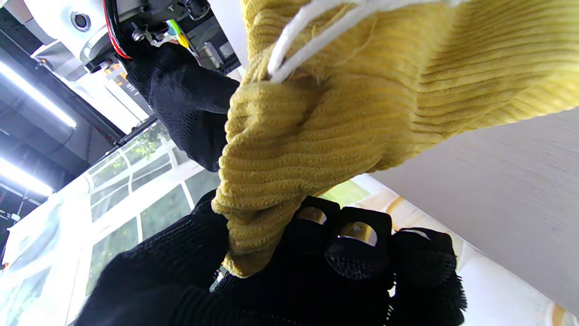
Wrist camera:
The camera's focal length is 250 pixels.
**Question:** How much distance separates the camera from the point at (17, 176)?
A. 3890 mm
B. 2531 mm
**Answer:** B

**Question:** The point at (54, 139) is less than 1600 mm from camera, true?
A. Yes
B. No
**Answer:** B

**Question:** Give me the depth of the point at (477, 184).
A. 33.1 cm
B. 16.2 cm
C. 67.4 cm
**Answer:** A

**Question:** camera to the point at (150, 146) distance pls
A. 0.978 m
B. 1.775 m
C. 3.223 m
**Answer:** A

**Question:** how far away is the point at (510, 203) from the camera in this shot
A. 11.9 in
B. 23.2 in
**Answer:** A

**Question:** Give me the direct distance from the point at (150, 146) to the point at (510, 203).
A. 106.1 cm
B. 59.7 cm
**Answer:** A

